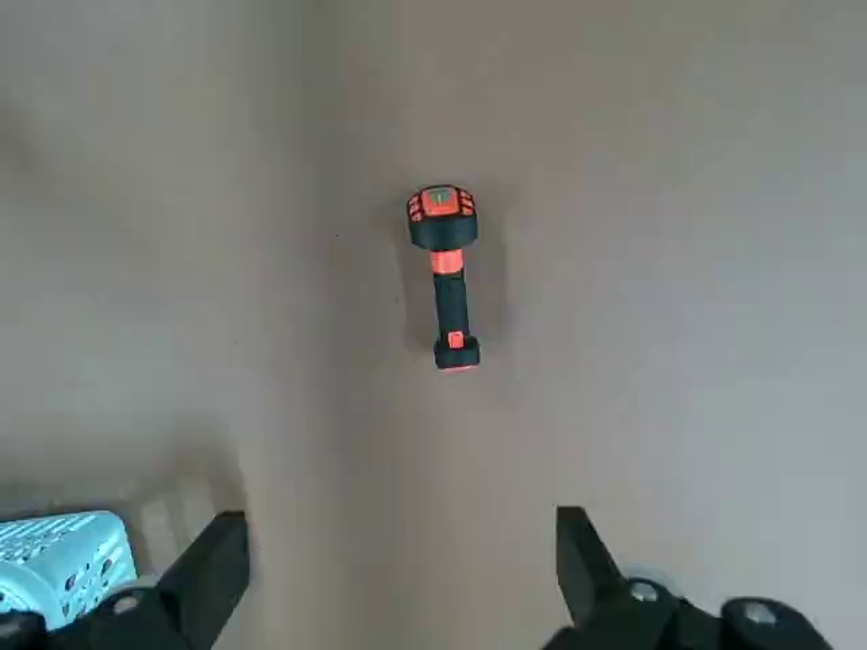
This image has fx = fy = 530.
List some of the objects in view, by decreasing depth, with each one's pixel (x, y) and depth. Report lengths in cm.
- light blue plastic basket: [58, 568]; 53.3 cm
- black and orange flashlight: [442, 220]; 50.3 cm

